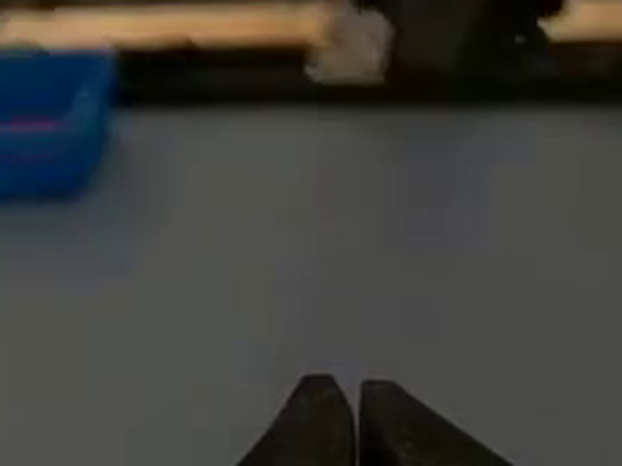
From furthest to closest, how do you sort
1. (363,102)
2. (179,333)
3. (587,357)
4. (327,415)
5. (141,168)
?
(363,102), (141,168), (179,333), (587,357), (327,415)

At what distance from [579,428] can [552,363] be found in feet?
0.138

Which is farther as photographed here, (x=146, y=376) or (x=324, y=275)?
(x=324, y=275)

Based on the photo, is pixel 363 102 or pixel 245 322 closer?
pixel 245 322

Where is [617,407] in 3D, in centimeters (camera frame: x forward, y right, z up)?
(40.1, 13.8, -7.9)

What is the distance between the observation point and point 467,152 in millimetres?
583

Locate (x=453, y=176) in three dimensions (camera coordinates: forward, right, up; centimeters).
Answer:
(56.4, 8.9, 3.5)

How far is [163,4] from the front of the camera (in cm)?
291.3

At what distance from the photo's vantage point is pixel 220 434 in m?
0.406

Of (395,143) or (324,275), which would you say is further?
(395,143)

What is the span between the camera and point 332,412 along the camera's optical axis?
0.094 m

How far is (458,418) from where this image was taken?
404 millimetres

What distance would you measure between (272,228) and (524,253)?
5.77 inches

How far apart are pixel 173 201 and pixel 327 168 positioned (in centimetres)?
10.1

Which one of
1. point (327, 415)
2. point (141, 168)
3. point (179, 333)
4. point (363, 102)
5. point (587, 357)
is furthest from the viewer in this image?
point (363, 102)

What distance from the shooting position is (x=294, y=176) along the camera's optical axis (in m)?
0.575

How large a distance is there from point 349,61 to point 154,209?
19.5 cm

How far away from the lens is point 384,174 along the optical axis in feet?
1.870

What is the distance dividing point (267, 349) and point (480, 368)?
0.106 meters

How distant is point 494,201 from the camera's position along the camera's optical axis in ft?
1.765

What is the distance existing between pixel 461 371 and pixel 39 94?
37.9cm

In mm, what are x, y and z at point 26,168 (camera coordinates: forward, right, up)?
(555, -180, 40)

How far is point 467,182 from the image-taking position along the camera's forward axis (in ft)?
1.827
